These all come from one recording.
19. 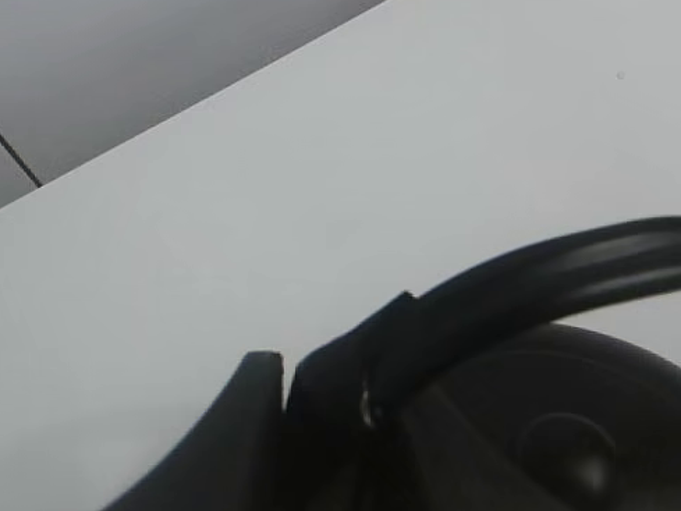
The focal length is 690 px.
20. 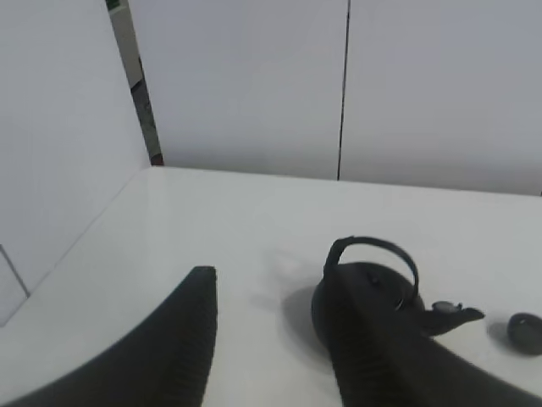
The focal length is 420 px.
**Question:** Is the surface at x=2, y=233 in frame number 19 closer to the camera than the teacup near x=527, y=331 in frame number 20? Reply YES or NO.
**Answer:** YES

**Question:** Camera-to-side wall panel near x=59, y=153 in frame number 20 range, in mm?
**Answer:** ~660 mm

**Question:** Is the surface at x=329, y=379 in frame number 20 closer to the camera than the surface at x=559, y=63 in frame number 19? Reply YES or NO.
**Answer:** NO

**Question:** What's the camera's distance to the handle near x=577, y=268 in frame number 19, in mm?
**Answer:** ~87 mm

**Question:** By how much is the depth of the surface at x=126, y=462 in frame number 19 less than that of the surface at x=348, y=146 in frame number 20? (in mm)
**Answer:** 573 mm

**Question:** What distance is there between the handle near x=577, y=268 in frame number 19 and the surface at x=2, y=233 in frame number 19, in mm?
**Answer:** ~388 mm

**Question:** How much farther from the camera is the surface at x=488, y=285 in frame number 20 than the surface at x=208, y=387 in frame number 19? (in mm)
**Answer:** 285 mm

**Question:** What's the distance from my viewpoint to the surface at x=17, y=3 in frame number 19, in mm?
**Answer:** ~382 mm

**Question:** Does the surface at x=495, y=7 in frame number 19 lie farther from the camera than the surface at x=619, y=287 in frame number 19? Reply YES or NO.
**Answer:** YES

